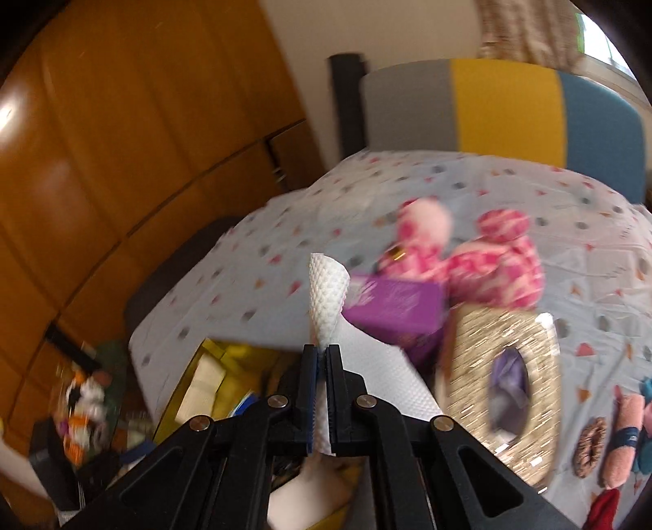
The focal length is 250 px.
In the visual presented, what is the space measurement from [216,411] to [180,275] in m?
0.49

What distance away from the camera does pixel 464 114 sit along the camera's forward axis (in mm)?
563

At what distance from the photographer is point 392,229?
0.47 m

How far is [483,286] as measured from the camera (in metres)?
0.20

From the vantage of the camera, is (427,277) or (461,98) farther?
(461,98)

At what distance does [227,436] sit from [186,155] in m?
1.07

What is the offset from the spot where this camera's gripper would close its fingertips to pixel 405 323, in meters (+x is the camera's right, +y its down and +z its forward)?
(0.074, -0.002, 0.083)

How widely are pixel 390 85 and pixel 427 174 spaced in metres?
0.47

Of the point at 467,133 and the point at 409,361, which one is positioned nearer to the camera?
the point at 409,361

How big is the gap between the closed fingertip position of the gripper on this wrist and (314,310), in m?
0.02

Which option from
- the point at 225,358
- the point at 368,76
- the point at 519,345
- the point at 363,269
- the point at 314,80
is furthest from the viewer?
the point at 314,80

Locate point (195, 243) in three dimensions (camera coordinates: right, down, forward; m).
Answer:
(-0.438, -0.145, 0.792)

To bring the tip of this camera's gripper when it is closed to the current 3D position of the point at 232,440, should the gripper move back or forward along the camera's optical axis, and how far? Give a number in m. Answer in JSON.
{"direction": "back", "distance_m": 0.066}

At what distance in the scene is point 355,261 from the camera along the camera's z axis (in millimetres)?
436

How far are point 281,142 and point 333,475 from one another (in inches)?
52.12

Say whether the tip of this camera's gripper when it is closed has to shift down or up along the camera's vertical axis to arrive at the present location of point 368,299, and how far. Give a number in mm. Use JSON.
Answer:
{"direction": "up", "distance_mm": 22}

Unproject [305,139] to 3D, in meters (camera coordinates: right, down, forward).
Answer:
(-0.085, -0.824, 1.243)

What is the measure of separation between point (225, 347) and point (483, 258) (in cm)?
36.8

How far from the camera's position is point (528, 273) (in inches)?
8.35

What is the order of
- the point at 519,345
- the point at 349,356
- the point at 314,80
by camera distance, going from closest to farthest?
the point at 349,356 → the point at 519,345 → the point at 314,80

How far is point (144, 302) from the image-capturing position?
63.9 centimetres

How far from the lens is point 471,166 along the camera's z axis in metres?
0.50

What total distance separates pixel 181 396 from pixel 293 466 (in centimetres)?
20.3

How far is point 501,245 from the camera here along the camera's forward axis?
236 millimetres

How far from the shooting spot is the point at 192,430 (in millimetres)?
60

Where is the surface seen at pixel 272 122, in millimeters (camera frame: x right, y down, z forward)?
(-242, -827, 1061)

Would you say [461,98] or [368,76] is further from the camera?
[368,76]
